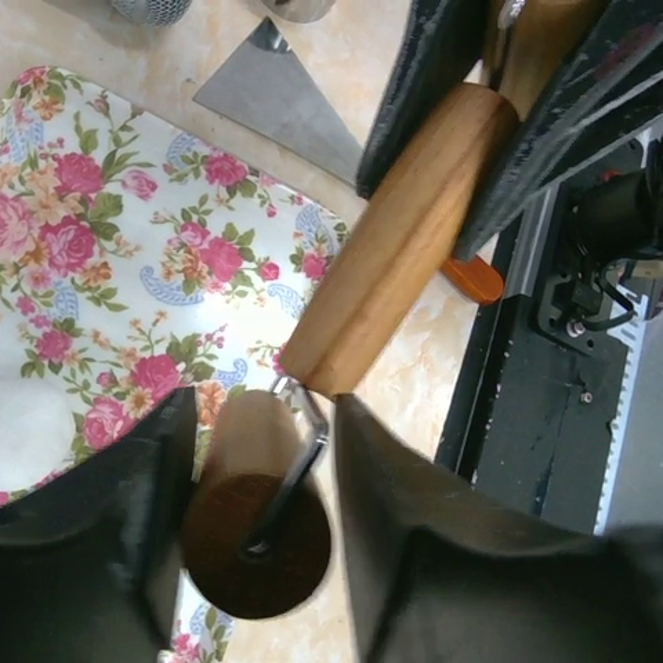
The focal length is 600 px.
Q: Tell me the gap between the fingertips and the wooden handle near [395, 252]. In m, please.
A: 0.052 m
Q: Looking at the image, how far left or right of the fingertips is the dough? In m, please.
A: 0.116 m to the left
